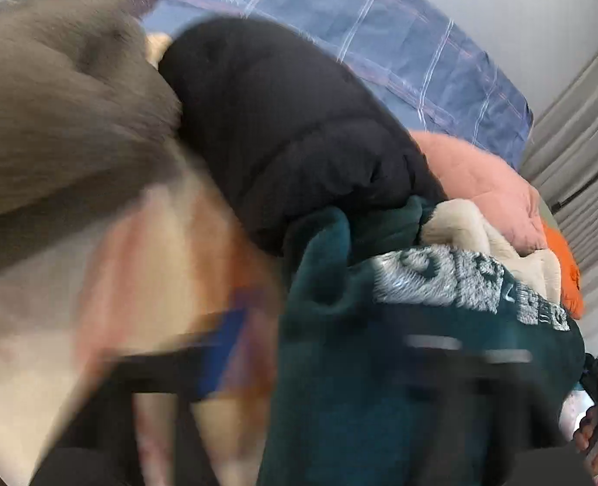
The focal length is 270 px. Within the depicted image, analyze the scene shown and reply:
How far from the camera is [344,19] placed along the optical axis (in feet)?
1.873

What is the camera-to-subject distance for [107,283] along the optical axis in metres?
0.124

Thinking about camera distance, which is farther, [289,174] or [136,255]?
[136,255]

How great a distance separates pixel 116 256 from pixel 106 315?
0.038 m

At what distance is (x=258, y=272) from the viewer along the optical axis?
166mm

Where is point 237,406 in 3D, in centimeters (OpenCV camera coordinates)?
(-3.3, 8.7, 12.0)

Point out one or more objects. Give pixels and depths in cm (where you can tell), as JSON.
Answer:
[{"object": "black puffer jacket", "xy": [277, 120], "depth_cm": 12.1}, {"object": "dark green fleece sweatshirt", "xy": [333, 380]}, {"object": "brown garment", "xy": [52, 120]}, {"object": "blue plaid bed sheet", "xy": [356, 25], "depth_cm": 58.4}]

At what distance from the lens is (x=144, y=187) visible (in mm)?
150

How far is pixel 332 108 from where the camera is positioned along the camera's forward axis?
0.125 m

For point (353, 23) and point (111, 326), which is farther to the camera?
point (353, 23)

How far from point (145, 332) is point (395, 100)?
0.832m

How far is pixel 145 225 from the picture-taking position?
0.498 feet

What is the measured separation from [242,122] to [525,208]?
1.233 feet

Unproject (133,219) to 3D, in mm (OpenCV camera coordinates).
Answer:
(-109, -13, 150)

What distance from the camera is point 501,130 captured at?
81.7cm

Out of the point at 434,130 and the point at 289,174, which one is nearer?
the point at 289,174

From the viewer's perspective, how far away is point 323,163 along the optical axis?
0.117 meters

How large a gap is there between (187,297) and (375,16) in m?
0.895
